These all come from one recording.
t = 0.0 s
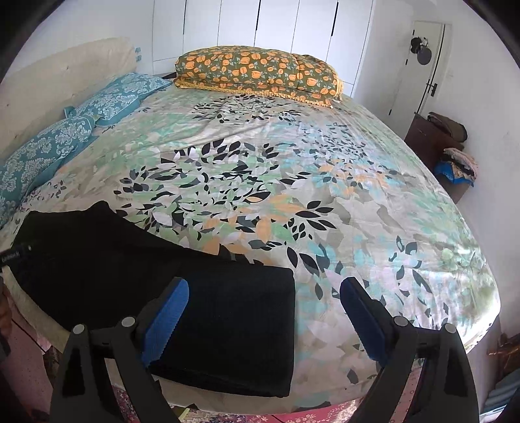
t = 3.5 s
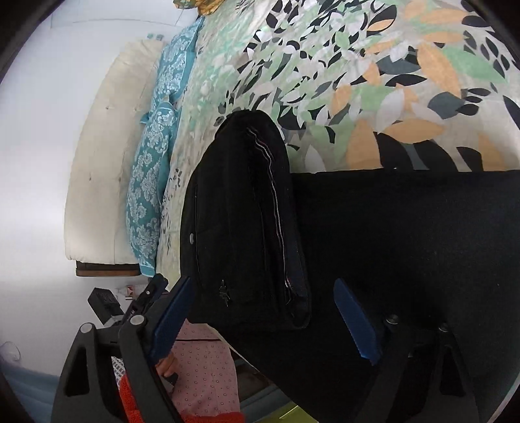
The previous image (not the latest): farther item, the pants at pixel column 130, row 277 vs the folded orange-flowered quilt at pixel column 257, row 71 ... The folded orange-flowered quilt
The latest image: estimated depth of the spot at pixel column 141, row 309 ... 24.3 cm
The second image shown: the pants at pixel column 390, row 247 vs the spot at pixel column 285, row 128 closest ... The pants at pixel column 390, row 247
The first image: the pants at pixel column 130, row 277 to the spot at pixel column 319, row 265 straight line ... 27.8 cm
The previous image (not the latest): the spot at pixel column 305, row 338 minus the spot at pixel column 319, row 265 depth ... -8.4 cm
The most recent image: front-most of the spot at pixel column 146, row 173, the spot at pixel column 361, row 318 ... The spot at pixel column 361, row 318
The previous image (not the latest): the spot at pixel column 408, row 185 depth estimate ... 49.7 cm
